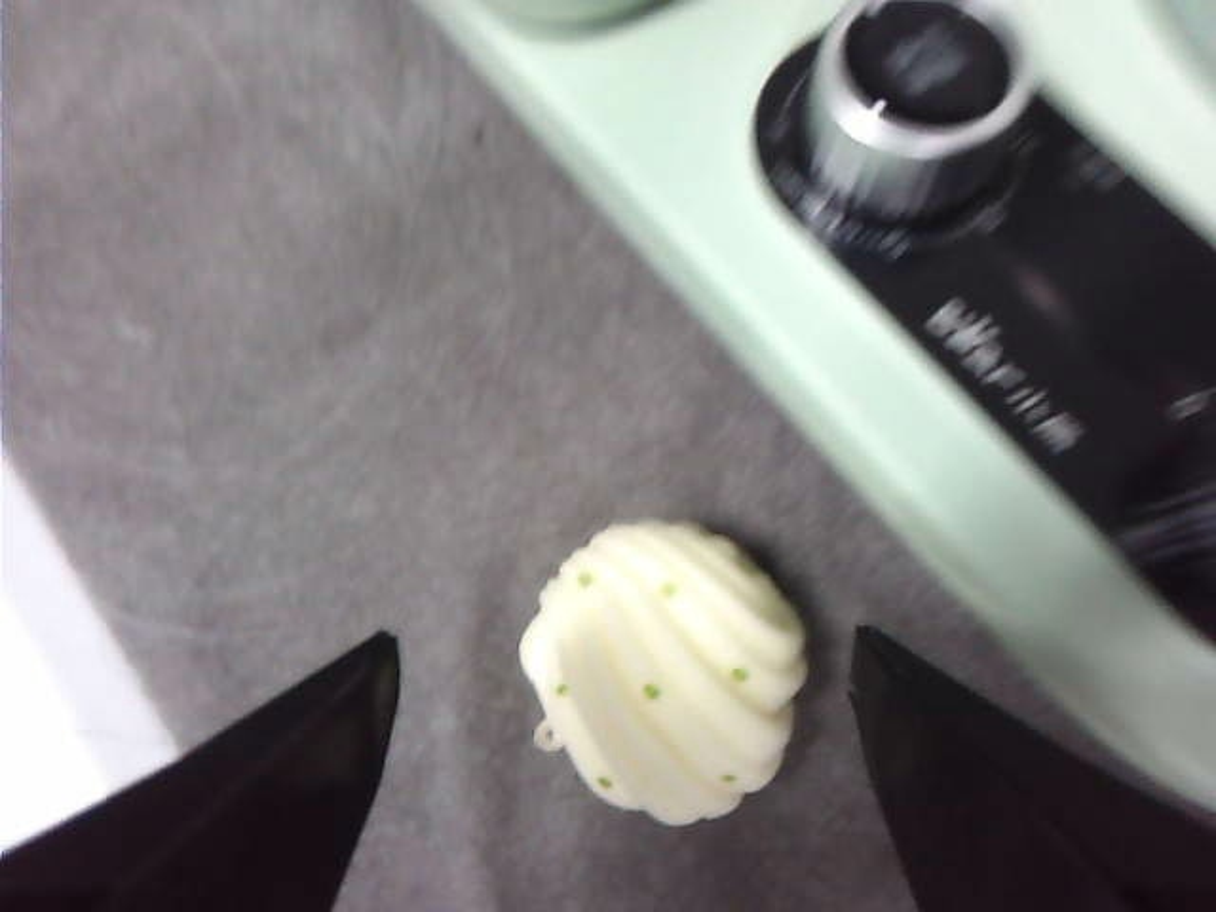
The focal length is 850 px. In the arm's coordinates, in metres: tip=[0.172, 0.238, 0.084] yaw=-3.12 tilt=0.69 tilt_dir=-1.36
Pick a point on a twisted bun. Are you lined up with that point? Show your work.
Twisted bun: pixel (665, 669)
Going straight down, the gripper lands at: (653, 671)
Error right in the picture ~ 0.002 m
Error up in the picture ~ 0.000 m
Picture right, in the arm's axes = (cos(yaw), sin(yaw)) = (cos(-3.12), sin(-3.12)) = (-1.000, -0.022)
Picture up, in the arm's axes = (-sin(yaw), cos(yaw)) = (0.022, -1.000)
Move = error right * picture right + error up * picture up = 0.002 * (-1.000, -0.022) + 0.000 * (0.022, -1.000) = (-0.002, 0.000) m
New position = tip + move = (0.172, 0.238) + (-0.002, 0.000) = (0.170, 0.238) m
Length of the move = sqrt((-0.002)**2 + 0.000**2) = 0.002 m
Lined up (within 0.02 m)? 0.002 < 0.02, so yes
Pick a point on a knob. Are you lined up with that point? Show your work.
Knob: pixel (918, 95)
Going straight down, the gripper lands at: (653, 671)
Error right in the picture ~ 0.045 m
Error up in the picture ~ 0.083 m
Picture right, in the arm's axes = (cos(yaw), sin(yaw)) = (cos(-3.12), sin(-3.12)) = (-1.000, -0.022)
Picture up, in the arm's axes = (-sin(yaw), cos(yaw)) = (0.022, -1.000)
Move = error right * picture right + error up * picture up = 0.045 * (-1.000, -0.022) + 0.083 * (0.022, -1.000) = (-0.043, -0.084) m
New position = tip + move = (0.172, 0.238) + (-0.043, -0.084) = (0.129, 0.154) m
Length of the move = sqrt((-0.043)**2 + (-0.084)**2) = 0.094 m
Lined up (within 0.02 m)? 0.094 >= 0.02, so no
